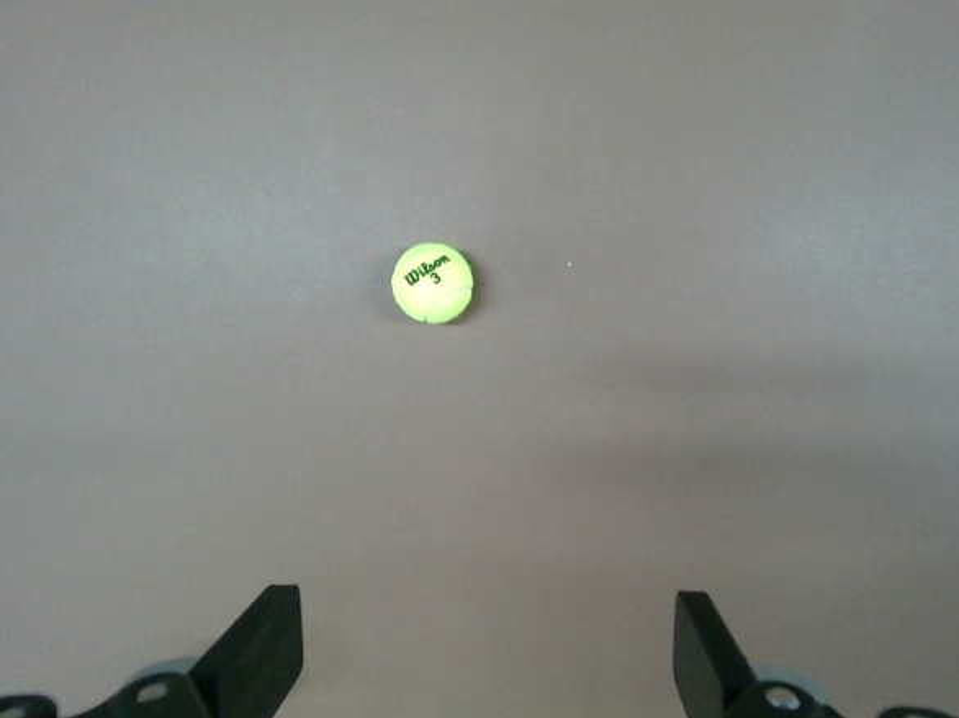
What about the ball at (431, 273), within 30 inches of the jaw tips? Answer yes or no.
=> yes
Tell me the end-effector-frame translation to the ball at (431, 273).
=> left: 2.8 inches, up: 4.8 inches and forward: 14.7 inches
